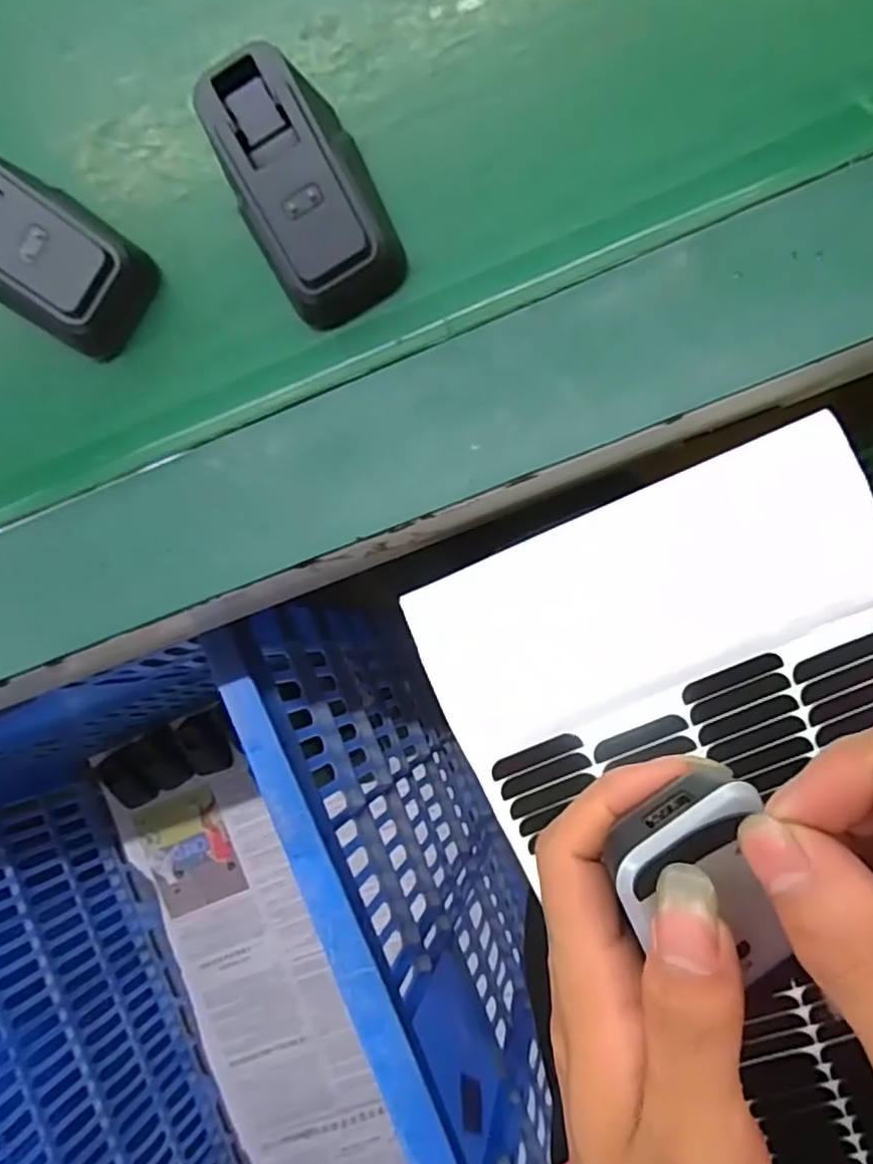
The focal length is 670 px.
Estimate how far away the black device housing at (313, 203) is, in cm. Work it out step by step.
Opposite edges: (236, 52), (366, 311)
Actual span ≈ 9.2 cm
Apparent span = √((366 - 236)² + (311 - 52)²) = 290 px
Depth = focal length × actual span / apparent span = 670 × 9.2 / 290 = 21.3 cm
